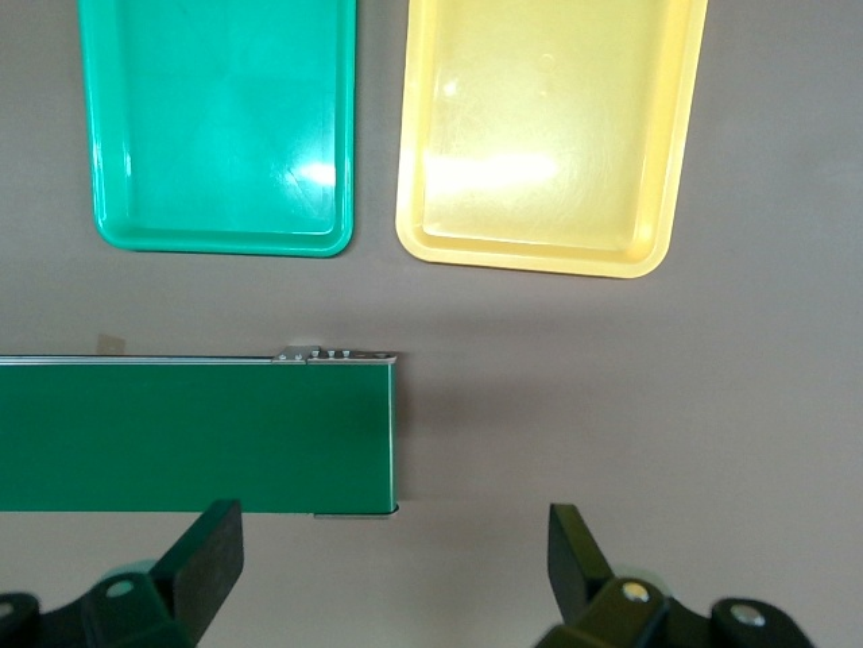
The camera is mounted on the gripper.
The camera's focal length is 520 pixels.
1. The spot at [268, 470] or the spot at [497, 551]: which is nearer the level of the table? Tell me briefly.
It's the spot at [497, 551].
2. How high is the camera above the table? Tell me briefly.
The camera is at 0.536 metres.
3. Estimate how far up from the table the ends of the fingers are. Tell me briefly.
The drop is 0.385 metres.
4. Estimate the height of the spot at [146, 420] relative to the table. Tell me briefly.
It's 0.070 metres up.
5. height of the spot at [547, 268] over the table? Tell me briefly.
Its height is 0.016 metres.
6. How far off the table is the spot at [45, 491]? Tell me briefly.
It's 0.072 metres up.
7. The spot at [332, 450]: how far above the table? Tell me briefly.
It's 0.066 metres up.
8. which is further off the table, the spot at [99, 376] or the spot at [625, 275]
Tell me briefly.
The spot at [99, 376] is higher.
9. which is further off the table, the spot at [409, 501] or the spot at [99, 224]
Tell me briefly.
It's the spot at [99, 224].
